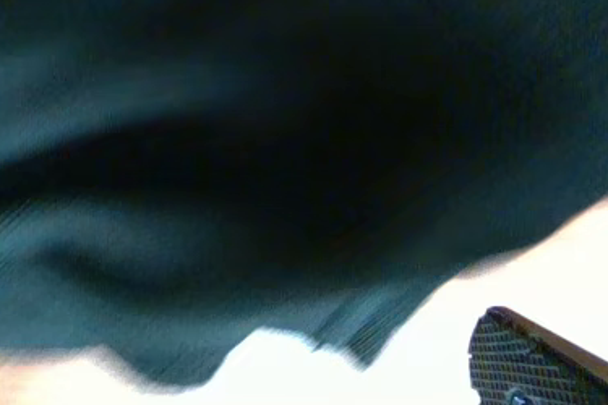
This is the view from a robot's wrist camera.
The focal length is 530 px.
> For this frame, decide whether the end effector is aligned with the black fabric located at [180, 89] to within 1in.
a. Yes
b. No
b
